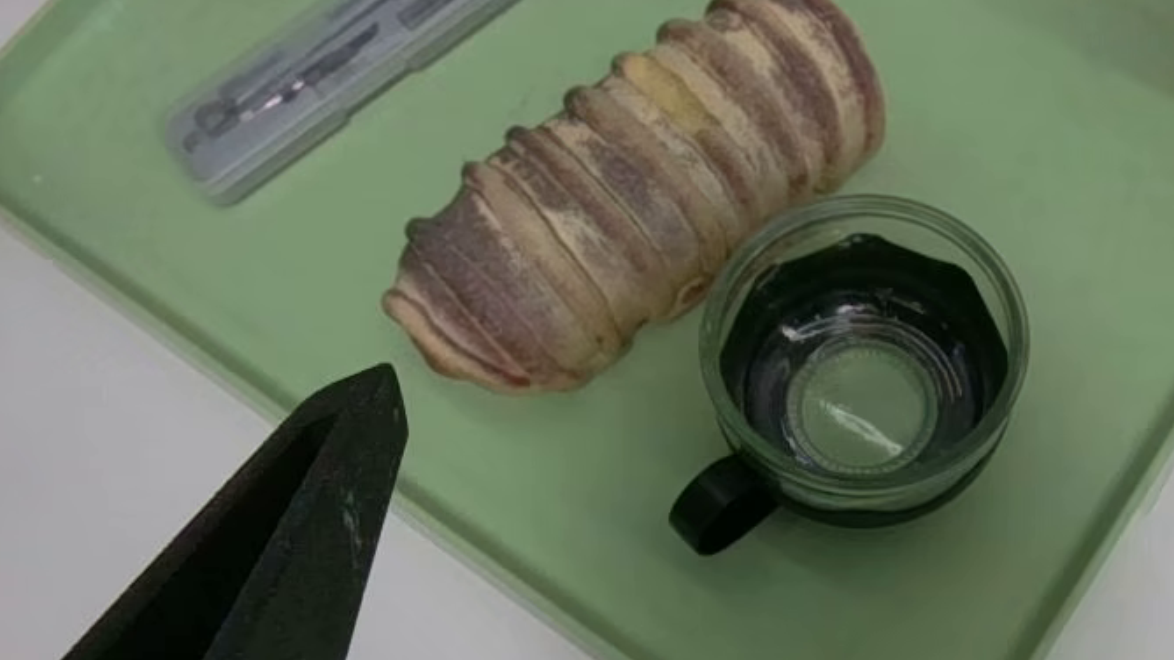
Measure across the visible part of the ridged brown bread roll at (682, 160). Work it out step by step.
True size ≈ 14.4 cm
Opposite edges: (418, 347), (858, 36)
Apparent size = √((858 − 418)² + (347 − 36)²) = 539 px
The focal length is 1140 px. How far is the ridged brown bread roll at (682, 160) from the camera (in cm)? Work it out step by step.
Distance = focal length × true size ÷ apparent size = 1140 × 14.4 ÷ 539 = 30.5 cm
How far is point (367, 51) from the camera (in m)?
0.352
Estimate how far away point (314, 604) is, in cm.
9.6
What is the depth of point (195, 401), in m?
0.338
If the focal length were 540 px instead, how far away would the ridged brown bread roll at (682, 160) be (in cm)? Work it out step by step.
Distance = focal length × true size ÷ apparent size = 540 × 14.4 ÷ 539 = 14.4 cm
